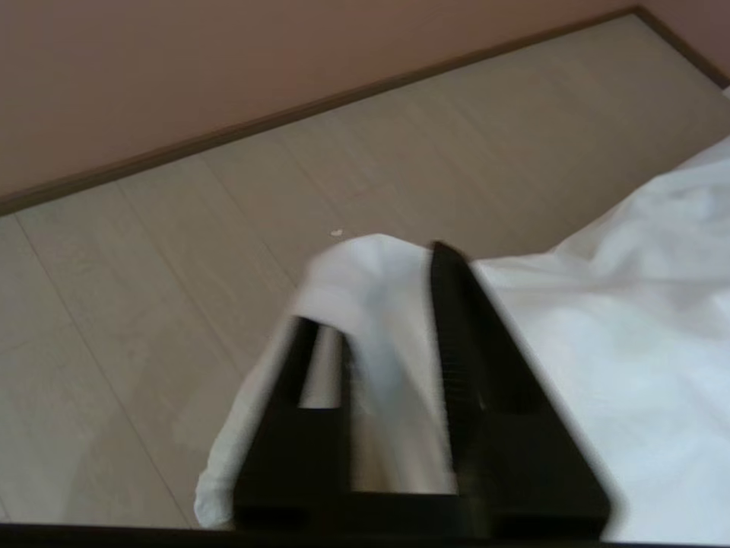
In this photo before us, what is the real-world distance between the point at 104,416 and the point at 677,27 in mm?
2577

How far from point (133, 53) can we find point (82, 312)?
460 mm

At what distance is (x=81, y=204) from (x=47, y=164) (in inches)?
4.48

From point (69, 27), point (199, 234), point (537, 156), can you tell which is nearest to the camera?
point (69, 27)

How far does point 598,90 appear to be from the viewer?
5.827ft

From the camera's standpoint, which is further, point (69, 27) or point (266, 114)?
point (266, 114)

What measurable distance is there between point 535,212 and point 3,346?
124.2cm

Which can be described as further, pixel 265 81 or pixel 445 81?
pixel 445 81

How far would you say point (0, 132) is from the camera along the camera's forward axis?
2.527 feet

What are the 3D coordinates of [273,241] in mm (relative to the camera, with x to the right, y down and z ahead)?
(-197, -69, 1058)

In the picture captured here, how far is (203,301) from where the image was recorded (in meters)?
0.945

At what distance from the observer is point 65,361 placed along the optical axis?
32.43 inches

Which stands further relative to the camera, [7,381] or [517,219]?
[517,219]

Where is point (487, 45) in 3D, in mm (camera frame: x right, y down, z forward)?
(385, -724, 1582)

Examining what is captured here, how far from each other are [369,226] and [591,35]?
1.449 m

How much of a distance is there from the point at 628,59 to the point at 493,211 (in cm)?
116.0

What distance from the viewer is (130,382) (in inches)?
32.96

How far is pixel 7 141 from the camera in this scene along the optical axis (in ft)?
2.590

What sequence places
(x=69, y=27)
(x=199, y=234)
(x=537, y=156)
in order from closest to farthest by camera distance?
1. (x=69, y=27)
2. (x=199, y=234)
3. (x=537, y=156)

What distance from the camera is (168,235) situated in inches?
39.10

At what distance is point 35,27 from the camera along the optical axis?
0.682m

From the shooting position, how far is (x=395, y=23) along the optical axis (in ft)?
3.945

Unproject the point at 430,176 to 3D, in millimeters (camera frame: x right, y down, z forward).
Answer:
(169, -253, 1302)
